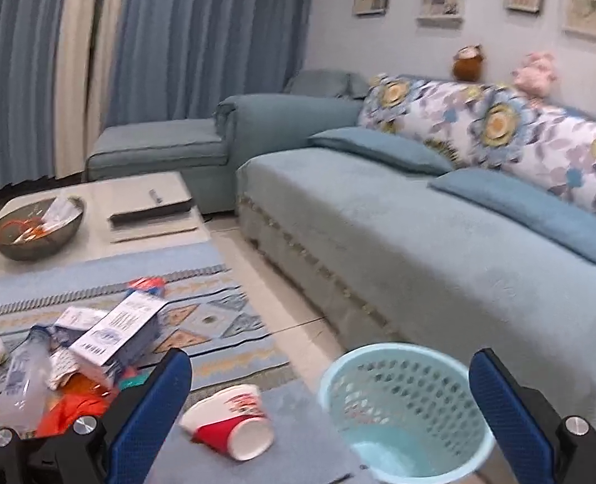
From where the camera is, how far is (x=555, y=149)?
809mm

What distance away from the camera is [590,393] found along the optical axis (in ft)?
1.152

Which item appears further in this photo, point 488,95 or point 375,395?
point 488,95

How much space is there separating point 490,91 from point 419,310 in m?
0.922

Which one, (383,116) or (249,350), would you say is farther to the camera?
(383,116)

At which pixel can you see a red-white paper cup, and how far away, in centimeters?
[229,419], 28.6 centimeters

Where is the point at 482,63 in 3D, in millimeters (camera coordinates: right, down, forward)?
(818, -838, 1249)

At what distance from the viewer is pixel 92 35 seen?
5.789ft

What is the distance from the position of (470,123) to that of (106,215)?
48.25 inches

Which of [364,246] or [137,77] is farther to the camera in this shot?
[137,77]

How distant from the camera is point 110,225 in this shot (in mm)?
714

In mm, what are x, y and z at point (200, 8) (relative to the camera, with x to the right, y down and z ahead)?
(-749, -1695, 2000)

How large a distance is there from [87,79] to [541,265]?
269.9 cm

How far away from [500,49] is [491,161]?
0.647 meters

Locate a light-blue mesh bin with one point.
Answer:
(407, 417)

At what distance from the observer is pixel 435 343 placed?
0.654m

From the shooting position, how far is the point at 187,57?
2148 mm

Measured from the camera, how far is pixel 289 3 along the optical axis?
88.89 inches

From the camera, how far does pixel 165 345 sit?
416 millimetres

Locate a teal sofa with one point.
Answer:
(418, 244)
